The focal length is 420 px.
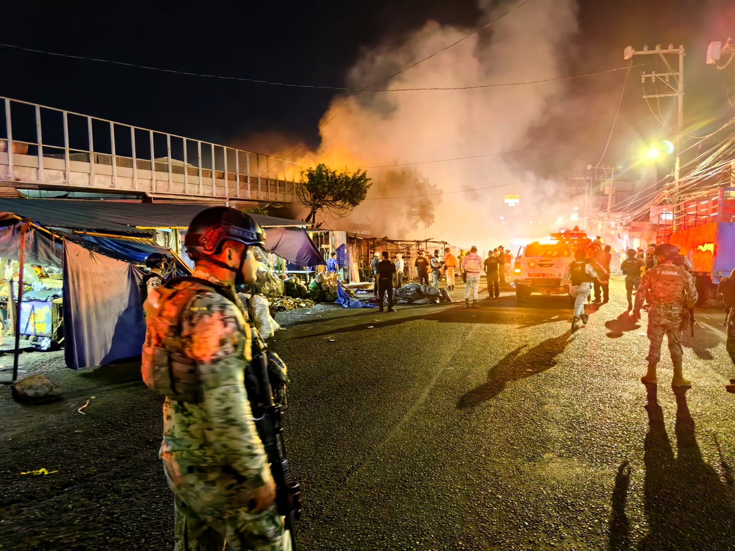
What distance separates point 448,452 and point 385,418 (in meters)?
0.98

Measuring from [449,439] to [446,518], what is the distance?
1244 mm

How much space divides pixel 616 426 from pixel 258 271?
358 inches

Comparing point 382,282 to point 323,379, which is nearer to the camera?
point 323,379

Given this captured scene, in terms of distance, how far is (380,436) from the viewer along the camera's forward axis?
4.12m

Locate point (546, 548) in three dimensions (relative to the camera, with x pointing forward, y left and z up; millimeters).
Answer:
(2504, -1065, -1625)

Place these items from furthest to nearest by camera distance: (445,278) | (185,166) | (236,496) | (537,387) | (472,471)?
(445,278), (185,166), (537,387), (472,471), (236,496)

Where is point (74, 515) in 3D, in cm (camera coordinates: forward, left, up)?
(293, 204, -167)

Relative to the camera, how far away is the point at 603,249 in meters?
14.9

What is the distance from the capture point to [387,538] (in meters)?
2.60

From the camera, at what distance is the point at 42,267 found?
959 cm

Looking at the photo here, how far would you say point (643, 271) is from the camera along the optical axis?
14.5m

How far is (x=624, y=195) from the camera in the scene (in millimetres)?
67188

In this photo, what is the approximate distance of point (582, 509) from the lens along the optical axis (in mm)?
2893

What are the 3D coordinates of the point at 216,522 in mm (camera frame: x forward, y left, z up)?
(1570, 565, -923)

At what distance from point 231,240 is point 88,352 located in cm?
652

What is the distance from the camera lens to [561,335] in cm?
870

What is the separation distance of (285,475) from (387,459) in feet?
7.37

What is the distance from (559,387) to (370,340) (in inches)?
160

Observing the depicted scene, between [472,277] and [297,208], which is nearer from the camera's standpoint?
[472,277]

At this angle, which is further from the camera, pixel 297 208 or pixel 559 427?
pixel 297 208

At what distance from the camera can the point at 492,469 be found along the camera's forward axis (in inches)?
136

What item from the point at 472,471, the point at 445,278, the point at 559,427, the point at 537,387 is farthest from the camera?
the point at 445,278
